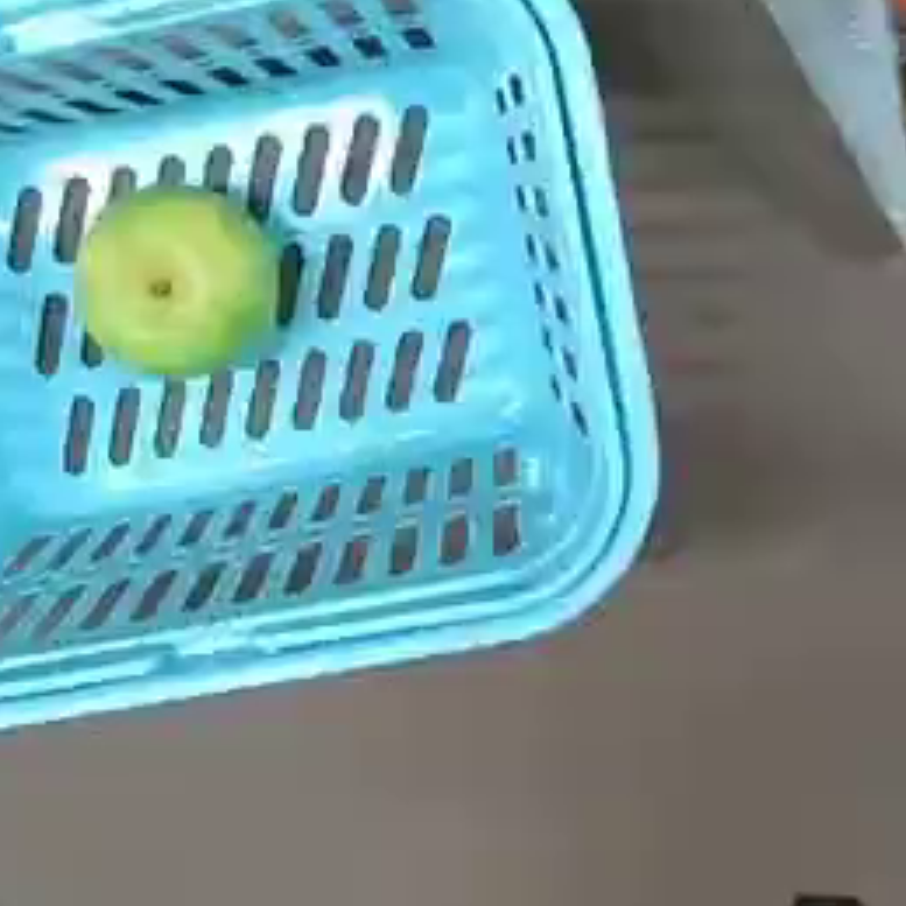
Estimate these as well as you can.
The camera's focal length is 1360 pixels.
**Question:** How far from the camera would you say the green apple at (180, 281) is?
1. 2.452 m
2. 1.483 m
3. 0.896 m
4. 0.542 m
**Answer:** 4

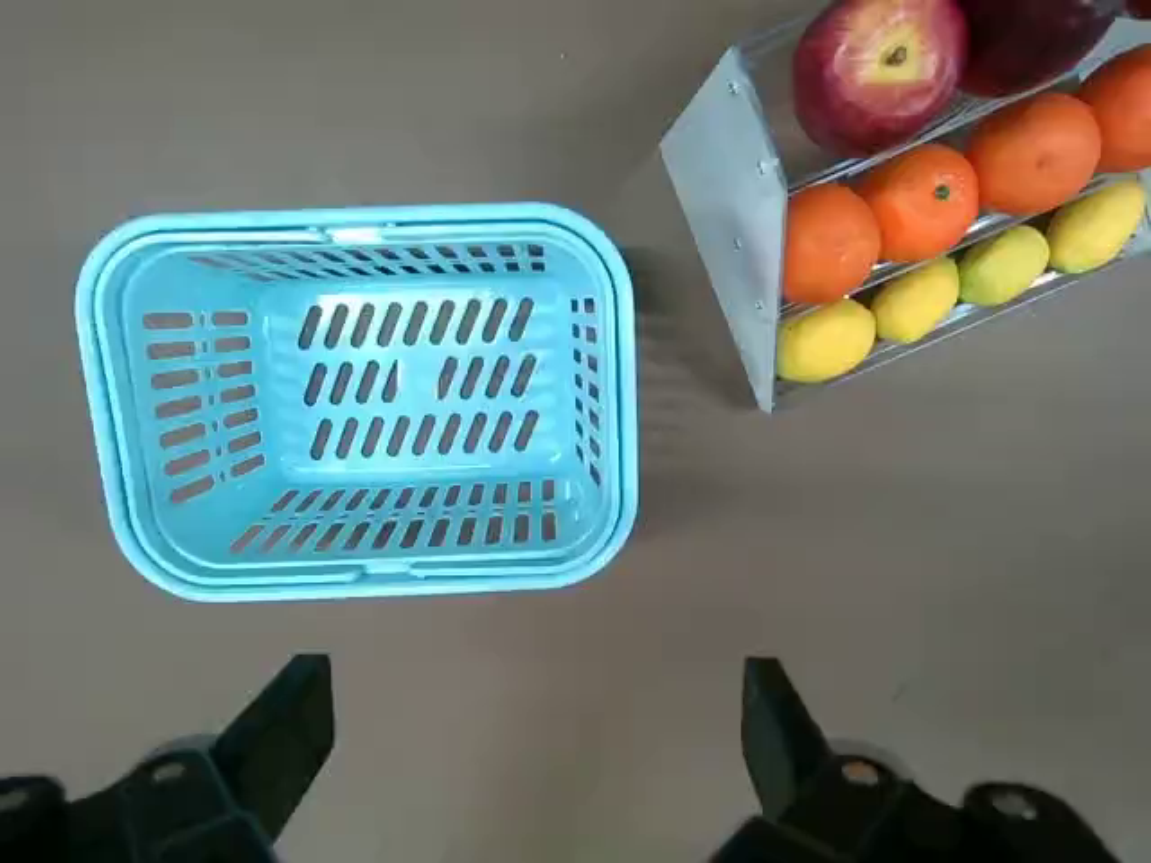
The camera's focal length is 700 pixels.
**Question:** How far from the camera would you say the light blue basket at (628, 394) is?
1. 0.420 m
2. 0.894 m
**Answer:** 1

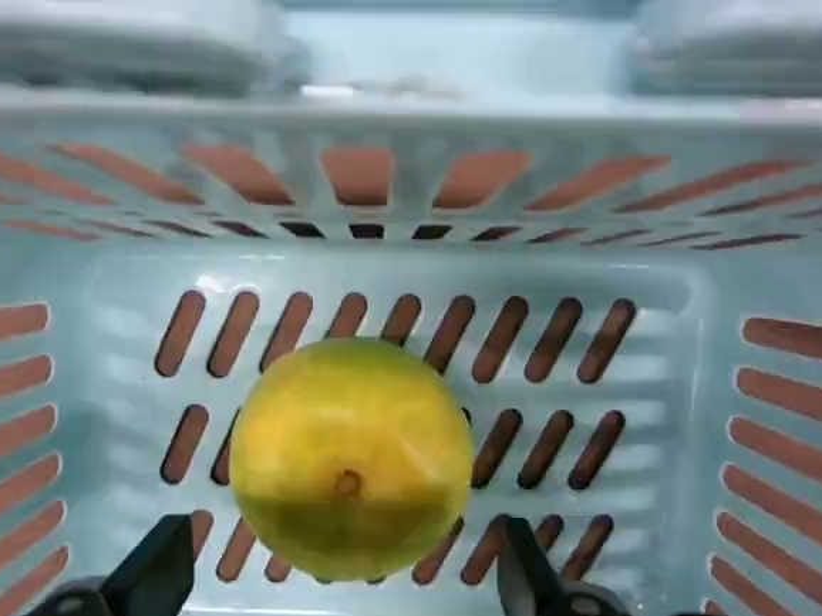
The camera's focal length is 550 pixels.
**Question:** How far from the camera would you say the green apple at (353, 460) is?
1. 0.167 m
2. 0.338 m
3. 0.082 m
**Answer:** 1

